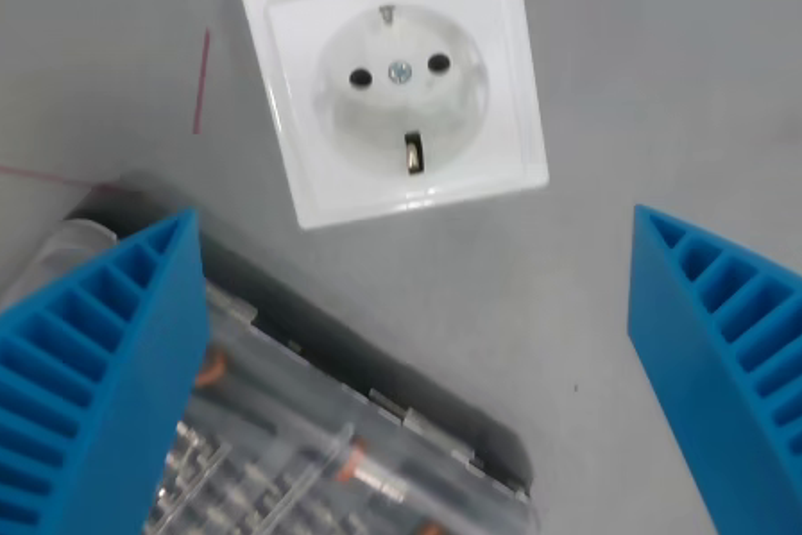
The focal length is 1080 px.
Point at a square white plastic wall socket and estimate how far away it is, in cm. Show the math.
Position in the image: (389, 18)
Edge pixels: (265, 86), (528, 38)
Span in the image = sqrt((528 - 265)**2 + (86 - 38)**2) = 267 px
Real span ~ 6.0 cm
Distance = focal length * real span / span in the image = 1080 * 6.0 / 267 = 24.3 cm
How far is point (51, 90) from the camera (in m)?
0.295
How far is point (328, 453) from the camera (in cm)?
31.8
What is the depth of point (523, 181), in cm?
25.7
